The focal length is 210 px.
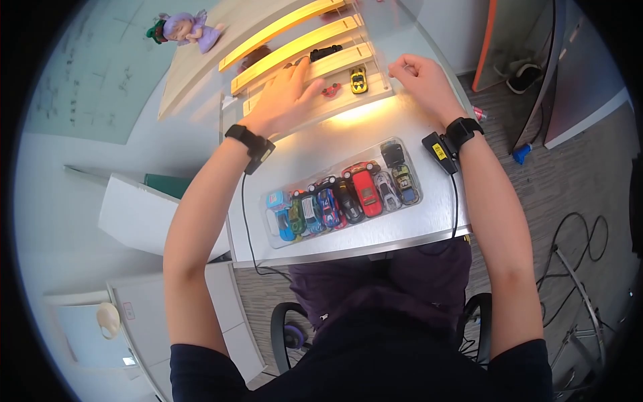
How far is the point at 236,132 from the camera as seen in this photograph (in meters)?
0.276

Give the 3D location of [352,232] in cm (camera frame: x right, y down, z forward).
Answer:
(5.4, 5.6, 35.5)

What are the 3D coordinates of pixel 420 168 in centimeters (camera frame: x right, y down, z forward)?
(16.1, -5.4, 30.9)

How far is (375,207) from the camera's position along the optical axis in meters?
0.300

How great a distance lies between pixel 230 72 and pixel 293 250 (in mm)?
466

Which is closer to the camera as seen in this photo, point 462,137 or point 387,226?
point 462,137

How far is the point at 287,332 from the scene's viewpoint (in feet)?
3.723

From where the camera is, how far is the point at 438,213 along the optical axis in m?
0.295

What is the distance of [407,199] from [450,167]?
8.4 cm

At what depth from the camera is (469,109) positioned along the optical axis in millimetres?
264

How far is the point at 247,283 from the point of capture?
4.606ft

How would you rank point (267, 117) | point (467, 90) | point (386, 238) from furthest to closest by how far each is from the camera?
point (467, 90)
point (386, 238)
point (267, 117)

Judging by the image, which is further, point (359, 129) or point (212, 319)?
point (359, 129)

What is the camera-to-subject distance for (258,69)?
35.1 cm

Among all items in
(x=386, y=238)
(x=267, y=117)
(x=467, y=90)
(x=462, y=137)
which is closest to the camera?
(x=462, y=137)

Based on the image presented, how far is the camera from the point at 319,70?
337 mm

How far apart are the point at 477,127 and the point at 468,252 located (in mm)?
270

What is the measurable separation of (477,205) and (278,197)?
1.029ft

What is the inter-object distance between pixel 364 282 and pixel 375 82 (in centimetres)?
44.1

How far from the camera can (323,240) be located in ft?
1.228

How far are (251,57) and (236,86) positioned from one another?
13.9cm

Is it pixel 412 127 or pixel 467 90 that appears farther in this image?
pixel 467 90

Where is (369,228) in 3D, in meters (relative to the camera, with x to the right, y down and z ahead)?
(0.082, 0.047, 0.343)
